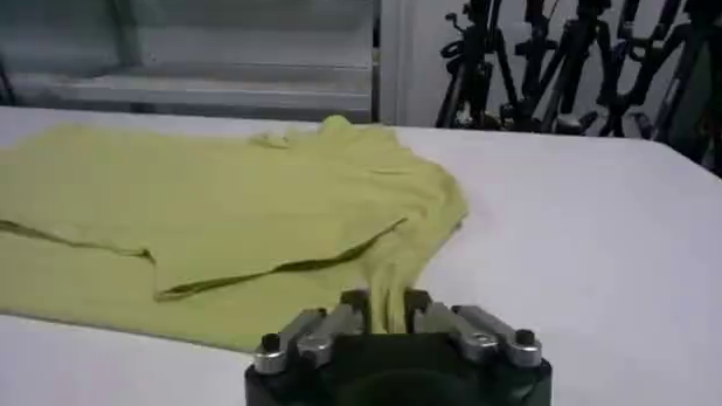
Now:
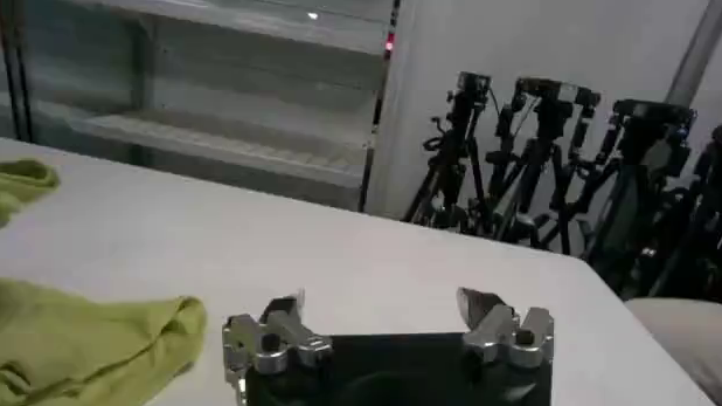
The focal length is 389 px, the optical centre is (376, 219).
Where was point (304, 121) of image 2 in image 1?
[304, 49]
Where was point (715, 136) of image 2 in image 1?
out of view
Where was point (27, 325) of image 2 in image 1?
out of view
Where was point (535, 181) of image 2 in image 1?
[578, 72]
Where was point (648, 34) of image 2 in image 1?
out of view
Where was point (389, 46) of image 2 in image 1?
out of view
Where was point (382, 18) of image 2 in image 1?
out of view
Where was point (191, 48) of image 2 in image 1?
out of view
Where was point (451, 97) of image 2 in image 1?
out of view
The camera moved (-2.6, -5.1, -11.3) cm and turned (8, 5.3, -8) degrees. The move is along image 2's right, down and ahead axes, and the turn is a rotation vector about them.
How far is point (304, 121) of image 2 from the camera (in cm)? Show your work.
In image 1: (304, 49)
Lens distortion: small
Corrected for the turn = (304, 49) rotated by (-8, -5.3, 8) degrees = (291, 97)
Parallax in y = 97 - 121 = -24 px
Pixels from centre = 97 - 219 = -122 px
Depth = (focal length * move down - pixels from centre * move ahead) / parallax = (389 * (-5.1) - (-122) * (-11.3)) / (-24) = (-1983.9 - 1378.6) / (-24) = -3362.5 / (-24) = 140.1 cm
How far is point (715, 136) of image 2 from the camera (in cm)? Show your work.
In image 1: out of view, so can't triangulate
Depth: about 114.5 cm
